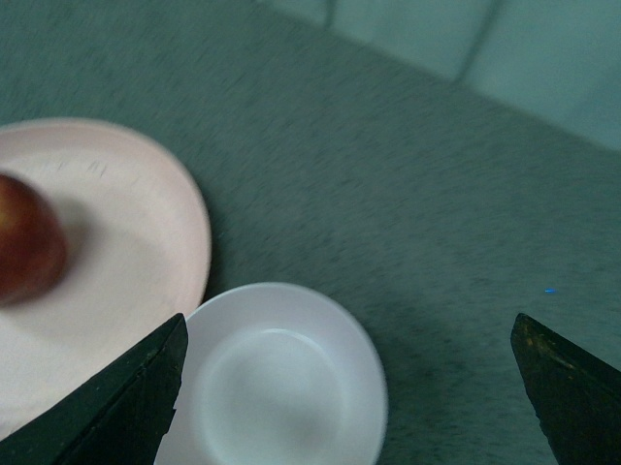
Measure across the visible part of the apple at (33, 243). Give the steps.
Actual span ≈ 7.2 cm
Edge pixels: (33, 187), (33, 295)
Span in pixels = 295 - 187 = 108 px
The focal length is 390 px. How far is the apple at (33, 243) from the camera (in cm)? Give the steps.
Distance from the camera = focal length × actual span / span in pixels = 390 × 7.2 / 108 = 26.0 cm
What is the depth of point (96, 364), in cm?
24.2
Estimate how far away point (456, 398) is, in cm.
24.6
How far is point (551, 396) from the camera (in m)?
0.09
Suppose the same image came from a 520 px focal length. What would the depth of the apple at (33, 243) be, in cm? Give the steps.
Distance from the camera = focal length × actual span / span in pixels = 520 × 7.2 / 108 = 34.7 cm
